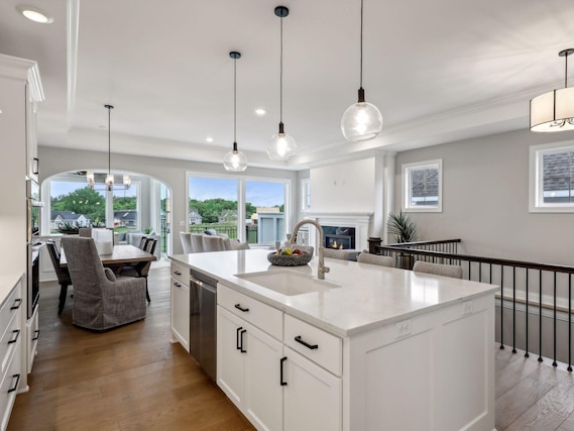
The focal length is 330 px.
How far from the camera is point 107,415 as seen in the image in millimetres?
2238

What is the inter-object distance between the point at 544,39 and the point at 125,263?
5.21 meters

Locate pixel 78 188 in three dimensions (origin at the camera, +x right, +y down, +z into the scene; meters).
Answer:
(-4.88, -0.64, 7.85)

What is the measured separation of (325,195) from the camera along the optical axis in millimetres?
8024

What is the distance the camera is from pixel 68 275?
174 inches

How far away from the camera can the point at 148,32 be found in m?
2.82

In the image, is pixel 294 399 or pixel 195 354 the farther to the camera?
pixel 195 354

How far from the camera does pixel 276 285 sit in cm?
258

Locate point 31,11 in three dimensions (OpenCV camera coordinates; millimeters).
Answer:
(-1591, -1273, 2103)

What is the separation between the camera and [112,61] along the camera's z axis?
3.35 m

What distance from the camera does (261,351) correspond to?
72.3 inches

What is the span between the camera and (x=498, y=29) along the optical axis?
2.71 meters

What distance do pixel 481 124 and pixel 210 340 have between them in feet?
15.1

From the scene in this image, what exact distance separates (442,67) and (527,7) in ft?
3.42

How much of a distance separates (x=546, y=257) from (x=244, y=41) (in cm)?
489

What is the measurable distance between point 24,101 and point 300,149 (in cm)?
595

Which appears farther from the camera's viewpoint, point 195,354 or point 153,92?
point 153,92

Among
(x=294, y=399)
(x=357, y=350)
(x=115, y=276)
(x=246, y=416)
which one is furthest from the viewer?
(x=115, y=276)

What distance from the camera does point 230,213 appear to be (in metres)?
8.69

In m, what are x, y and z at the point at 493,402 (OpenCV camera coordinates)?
(1.22, 1.10, 1.91)

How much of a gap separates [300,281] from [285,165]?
6757 millimetres

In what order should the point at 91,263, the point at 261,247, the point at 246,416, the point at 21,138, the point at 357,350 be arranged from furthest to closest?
the point at 261,247 > the point at 91,263 > the point at 21,138 > the point at 246,416 > the point at 357,350
